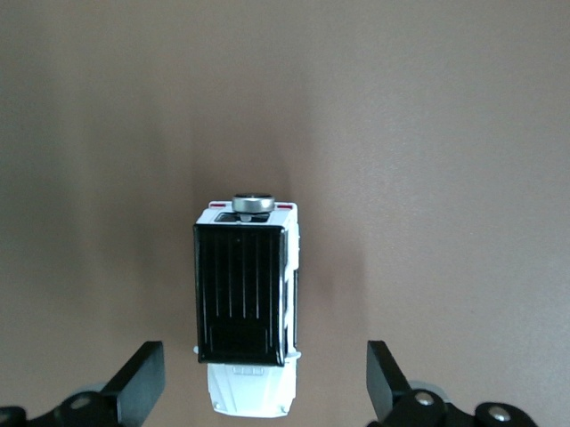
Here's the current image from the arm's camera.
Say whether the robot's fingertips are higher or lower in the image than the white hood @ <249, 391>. higher
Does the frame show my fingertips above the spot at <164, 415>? yes
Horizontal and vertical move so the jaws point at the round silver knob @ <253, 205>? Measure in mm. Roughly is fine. left: 6; up: 68
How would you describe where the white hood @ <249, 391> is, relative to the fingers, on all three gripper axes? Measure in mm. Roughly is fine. left: 9; down: 26; forward: 5
